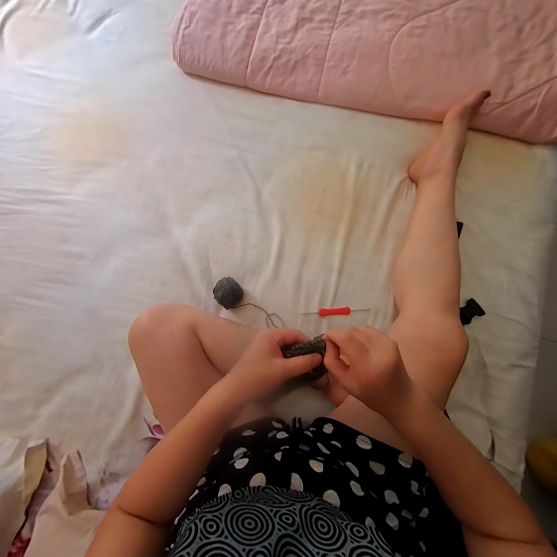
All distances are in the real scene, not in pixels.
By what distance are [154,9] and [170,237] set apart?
62.6 centimetres

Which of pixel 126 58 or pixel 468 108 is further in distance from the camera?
pixel 126 58

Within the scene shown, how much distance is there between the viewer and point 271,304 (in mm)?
516

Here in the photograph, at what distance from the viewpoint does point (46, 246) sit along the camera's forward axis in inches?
20.98

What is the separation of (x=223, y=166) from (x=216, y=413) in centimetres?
51.7

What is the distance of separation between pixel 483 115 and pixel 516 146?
0.425 feet

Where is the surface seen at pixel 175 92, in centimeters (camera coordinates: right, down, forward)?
(-25.4, -46.0, 59.0)

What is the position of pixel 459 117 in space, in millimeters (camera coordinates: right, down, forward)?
(371, -330, 488)

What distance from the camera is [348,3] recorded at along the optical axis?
559mm

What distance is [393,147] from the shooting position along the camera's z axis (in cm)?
55.6

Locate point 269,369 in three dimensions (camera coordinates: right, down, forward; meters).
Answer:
(-0.010, 0.098, 0.258)

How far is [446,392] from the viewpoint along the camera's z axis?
1.252 feet

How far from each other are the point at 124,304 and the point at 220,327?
243mm

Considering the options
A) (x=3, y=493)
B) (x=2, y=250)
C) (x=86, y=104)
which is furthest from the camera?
(x=86, y=104)

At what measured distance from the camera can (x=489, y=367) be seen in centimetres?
47.5

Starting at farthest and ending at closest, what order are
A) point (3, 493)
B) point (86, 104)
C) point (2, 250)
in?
point (86, 104), point (2, 250), point (3, 493)

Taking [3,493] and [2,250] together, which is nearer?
[3,493]

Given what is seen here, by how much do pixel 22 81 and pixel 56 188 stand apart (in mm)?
326

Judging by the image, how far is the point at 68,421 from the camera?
1.579ft

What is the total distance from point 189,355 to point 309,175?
45.3cm

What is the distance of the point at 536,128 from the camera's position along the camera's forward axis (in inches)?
20.90

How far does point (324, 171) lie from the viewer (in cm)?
55.1
